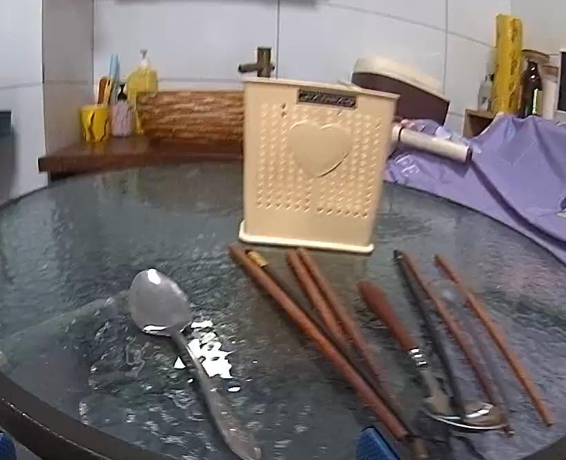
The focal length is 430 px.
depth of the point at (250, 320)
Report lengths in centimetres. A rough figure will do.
27 cm
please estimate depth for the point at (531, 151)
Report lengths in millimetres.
1017 mm
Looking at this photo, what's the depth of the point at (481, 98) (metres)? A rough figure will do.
1.39 m
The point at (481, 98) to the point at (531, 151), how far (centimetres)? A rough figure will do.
46 cm
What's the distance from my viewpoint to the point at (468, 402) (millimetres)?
211 mm
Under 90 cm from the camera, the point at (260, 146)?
yes
